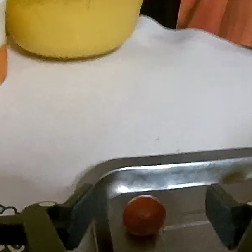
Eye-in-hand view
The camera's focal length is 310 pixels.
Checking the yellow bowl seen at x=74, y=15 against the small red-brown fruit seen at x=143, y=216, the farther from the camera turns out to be the yellow bowl.
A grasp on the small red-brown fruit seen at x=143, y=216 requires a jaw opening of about 2.6cm.
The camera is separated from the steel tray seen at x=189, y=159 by 22.0cm.
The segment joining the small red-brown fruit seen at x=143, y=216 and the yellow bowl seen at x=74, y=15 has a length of 21.3cm.
